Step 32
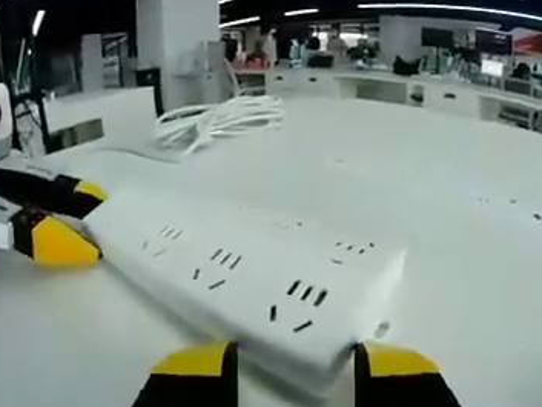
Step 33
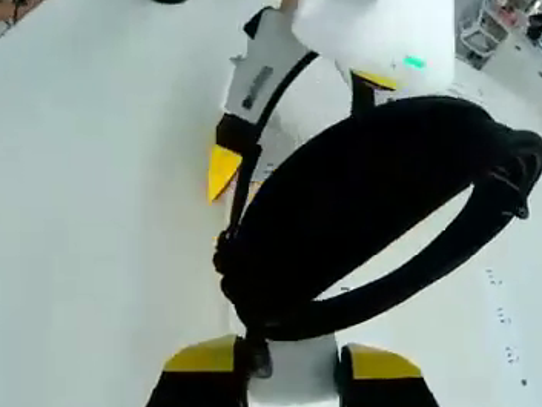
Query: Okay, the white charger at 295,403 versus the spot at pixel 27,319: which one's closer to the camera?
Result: white charger at 295,403
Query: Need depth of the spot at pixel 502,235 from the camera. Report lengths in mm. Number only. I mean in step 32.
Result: 214
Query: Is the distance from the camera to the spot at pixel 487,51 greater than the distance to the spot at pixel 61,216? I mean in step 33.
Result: yes
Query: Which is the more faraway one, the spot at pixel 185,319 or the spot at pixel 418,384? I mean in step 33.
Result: spot at pixel 185,319
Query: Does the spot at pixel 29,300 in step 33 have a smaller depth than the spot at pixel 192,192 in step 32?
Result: yes
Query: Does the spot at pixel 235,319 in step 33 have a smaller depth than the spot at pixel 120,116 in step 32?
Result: yes
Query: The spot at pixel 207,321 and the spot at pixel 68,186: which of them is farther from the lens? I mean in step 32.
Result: spot at pixel 68,186
